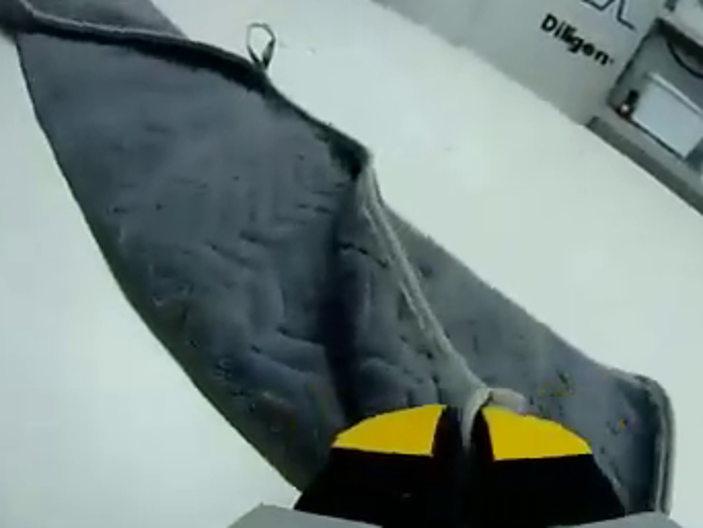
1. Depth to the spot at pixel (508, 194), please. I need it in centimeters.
36.4 cm
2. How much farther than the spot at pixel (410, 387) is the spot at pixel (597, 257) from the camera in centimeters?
19.4 cm
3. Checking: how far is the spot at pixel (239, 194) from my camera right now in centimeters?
21.9 cm
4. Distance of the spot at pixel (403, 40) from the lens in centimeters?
71.7 cm
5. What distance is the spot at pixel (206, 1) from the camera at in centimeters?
48.6 cm
